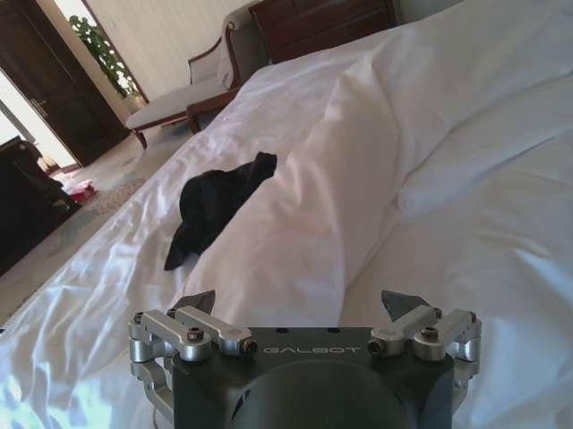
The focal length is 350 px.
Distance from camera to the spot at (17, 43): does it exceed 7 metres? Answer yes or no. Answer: no
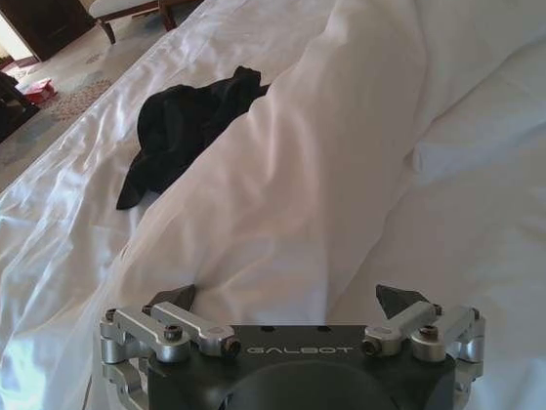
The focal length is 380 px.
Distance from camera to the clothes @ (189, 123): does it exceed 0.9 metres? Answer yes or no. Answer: no
